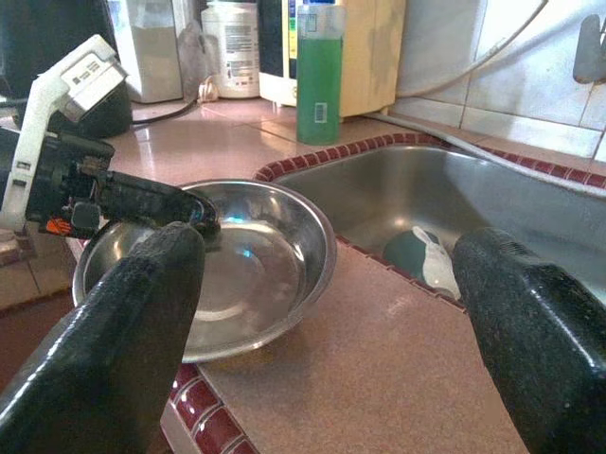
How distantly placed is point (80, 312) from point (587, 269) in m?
0.539

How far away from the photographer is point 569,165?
465mm

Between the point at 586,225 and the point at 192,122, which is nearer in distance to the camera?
the point at 586,225

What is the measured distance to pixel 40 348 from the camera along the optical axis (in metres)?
0.057

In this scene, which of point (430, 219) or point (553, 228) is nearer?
point (553, 228)

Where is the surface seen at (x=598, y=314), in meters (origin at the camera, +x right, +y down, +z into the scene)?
(0.047, 0.015, 0.061)

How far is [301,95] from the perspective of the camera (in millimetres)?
501

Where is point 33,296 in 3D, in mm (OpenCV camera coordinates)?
(-353, 98, 498)

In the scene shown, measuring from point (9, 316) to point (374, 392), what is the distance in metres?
0.519

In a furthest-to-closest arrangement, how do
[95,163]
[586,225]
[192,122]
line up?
[192,122] → [586,225] → [95,163]

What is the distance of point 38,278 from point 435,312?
499 mm

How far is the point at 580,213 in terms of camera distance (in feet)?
1.437

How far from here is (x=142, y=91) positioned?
733 mm

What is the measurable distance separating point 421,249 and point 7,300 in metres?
0.518

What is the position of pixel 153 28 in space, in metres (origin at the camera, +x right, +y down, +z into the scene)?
(-0.278, -0.359, 0.707)

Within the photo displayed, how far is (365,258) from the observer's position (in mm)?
275

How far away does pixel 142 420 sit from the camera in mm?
65

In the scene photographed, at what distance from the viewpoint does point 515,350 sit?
0.238 feet

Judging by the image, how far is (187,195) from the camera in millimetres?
254

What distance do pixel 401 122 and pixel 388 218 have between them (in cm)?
15.5

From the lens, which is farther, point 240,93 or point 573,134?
point 240,93

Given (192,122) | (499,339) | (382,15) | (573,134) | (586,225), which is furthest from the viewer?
(192,122)

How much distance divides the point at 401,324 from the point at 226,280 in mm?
111
